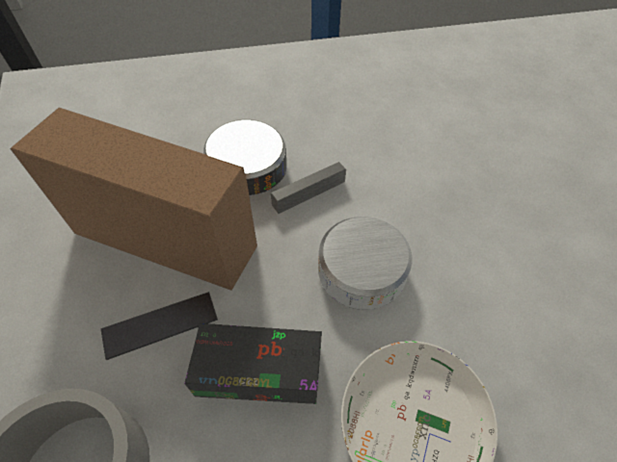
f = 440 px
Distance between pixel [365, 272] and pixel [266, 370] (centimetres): 12
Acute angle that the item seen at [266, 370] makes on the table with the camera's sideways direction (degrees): 5
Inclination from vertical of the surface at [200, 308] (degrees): 90
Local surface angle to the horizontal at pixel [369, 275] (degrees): 0
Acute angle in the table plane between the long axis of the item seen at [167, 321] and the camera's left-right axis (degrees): 22
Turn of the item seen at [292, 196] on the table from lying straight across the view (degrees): 33
